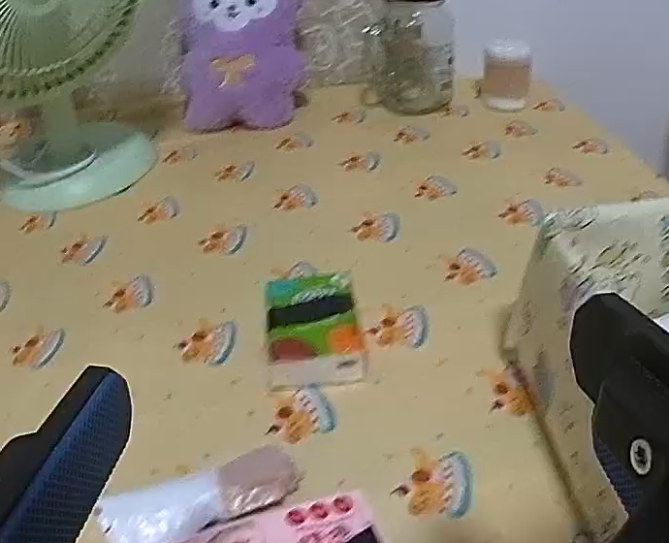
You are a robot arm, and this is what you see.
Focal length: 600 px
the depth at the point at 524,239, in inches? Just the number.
17.0
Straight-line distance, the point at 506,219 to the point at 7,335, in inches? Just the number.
15.0
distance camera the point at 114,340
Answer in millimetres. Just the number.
365
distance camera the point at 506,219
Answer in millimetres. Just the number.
457
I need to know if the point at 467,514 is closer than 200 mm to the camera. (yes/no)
no
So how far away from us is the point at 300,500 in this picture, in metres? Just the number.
0.267
